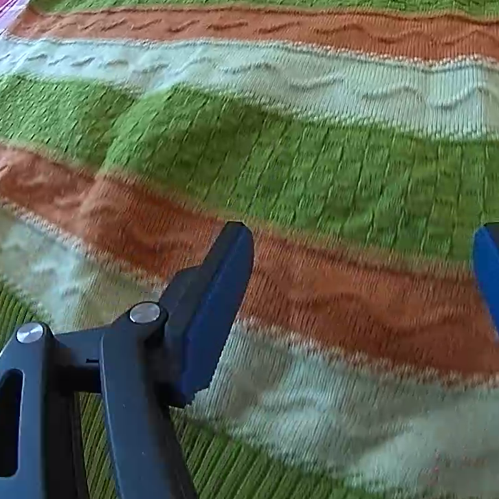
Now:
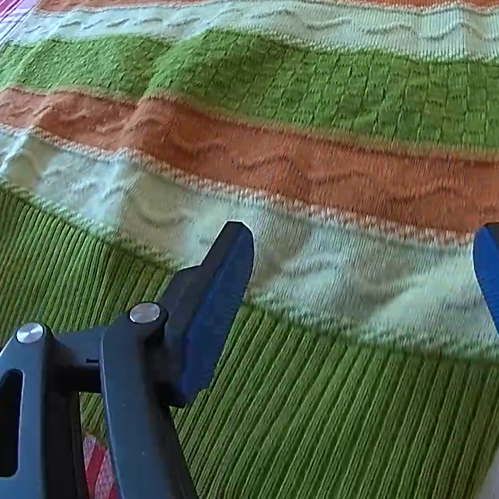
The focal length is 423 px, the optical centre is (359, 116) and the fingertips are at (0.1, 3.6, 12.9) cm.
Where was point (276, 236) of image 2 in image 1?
[251, 365]
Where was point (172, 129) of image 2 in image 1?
[131, 220]
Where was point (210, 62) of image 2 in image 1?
[173, 134]
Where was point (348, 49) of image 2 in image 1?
[340, 120]
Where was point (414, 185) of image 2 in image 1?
[414, 314]
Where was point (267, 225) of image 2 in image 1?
[240, 350]
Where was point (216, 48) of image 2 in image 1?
[180, 115]
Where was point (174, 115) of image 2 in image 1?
[132, 201]
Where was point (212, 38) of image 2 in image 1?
[176, 99]
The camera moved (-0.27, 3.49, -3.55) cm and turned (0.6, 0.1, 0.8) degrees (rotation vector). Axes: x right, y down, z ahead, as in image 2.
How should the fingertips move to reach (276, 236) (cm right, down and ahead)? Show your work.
Same point in image 1: (251, 365)
Lens distortion: too large to triangulate
Estimated depth ≈ 14.4 cm
Right of the camera ≈ -3.0 cm
Down from the camera ≈ 4.3 cm
From the fingertips = (right, down, depth) − fingertips = (-3.0, 4.3, 14.4) − (0.1, 3.6, 12.9) = (-3.1, 0.7, 1.5) cm
Between the fingers? maybe
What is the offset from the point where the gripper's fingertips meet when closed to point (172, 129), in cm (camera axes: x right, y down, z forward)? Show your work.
Same point in image 1: (131, 220)
Lens distortion: too large to triangulate
Estimated depth ≈ 17.0 cm
Right of the camera ≈ -8.1 cm
Down from the camera ≈ 0.6 cm
From the fingertips = (right, down, depth) − fingertips = (-8.1, 0.6, 17.0) − (0.1, 3.6, 12.9) = (-8.2, -3.0, 4.1) cm
Between the fingers? no
